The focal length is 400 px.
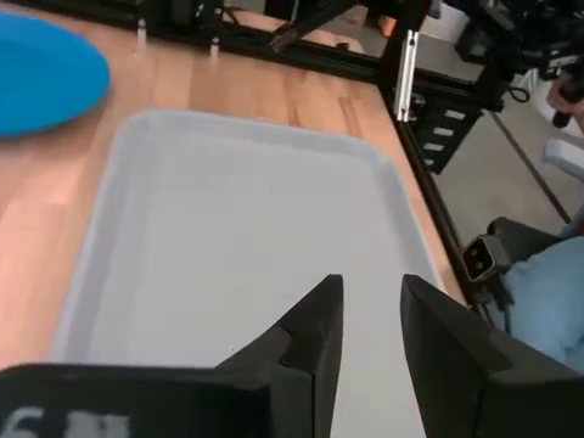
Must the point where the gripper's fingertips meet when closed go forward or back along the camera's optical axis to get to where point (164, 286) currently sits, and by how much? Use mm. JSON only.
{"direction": "forward", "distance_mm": 259}

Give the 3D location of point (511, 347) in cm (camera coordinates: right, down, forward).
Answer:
(3.6, 2.1, 6.1)

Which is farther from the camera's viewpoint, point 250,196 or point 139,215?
point 250,196

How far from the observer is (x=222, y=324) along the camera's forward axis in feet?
1.152

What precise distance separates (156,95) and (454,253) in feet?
1.467

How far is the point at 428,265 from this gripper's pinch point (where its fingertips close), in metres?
0.353

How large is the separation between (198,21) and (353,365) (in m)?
0.568

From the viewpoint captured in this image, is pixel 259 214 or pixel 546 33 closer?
pixel 259 214

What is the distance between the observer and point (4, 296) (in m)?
0.329

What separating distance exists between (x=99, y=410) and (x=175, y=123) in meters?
0.498

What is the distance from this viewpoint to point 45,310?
32.8 cm

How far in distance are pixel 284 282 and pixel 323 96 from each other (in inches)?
15.61

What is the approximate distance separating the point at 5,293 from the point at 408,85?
25.65 inches

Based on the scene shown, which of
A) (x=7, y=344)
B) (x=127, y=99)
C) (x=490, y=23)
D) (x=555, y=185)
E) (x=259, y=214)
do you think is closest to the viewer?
(x=7, y=344)

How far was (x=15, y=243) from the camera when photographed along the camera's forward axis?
0.360 metres

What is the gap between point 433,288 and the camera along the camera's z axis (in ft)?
0.292

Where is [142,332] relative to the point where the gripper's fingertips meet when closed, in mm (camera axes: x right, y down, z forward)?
(-143, 73, 227)

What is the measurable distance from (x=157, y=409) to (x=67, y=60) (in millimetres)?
610

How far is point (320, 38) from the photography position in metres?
0.796

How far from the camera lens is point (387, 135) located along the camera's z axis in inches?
26.15

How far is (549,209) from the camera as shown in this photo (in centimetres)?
207.2

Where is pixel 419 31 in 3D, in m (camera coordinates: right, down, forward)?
(0.227, -0.336, 0.683)

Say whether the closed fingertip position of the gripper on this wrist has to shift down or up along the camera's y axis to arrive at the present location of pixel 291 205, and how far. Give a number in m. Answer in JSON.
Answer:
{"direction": "up", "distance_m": 0.037}

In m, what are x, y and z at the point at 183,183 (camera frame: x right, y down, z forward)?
(-0.120, -0.040, 0.454)

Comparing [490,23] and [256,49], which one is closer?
[256,49]

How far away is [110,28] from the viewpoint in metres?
0.625

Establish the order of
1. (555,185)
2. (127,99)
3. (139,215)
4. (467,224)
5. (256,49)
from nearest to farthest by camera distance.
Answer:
(139,215), (127,99), (256,49), (467,224), (555,185)
